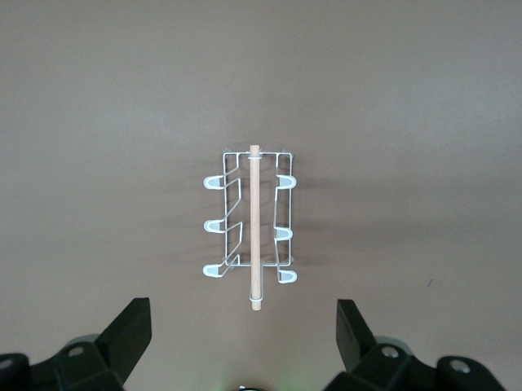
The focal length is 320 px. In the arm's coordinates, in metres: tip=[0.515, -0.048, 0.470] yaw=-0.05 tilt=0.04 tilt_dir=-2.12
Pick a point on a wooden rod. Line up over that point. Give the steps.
Wooden rod: at (254, 148)
Spot straight below the gripper: (260, 217)
Gap right in the picture: about -0.005 m
Gap up in the picture: about 0.099 m
Picture right, in the arm's axes = (cos(yaw), sin(yaw)) = (cos(-0.05), sin(-0.05)) = (0.999, -0.050)
Picture up, in the arm's axes = (-sin(yaw), cos(yaw)) = (0.050, 0.999)
Move = gap right * picture right + gap up * picture up = -0.005 * (0.999, -0.050) + 0.099 * (0.050, 0.999) = (0.000, 0.099) m
Goal = tip + move = (0.515, -0.048) + (0.000, 0.099) = (0.515, 0.051) m
Length of the move = sqrt(0.000^2 + 0.099^2) = 0.099 m
Lined up before moving (within 0.02 m)? 0.099 >= 0.02, so no
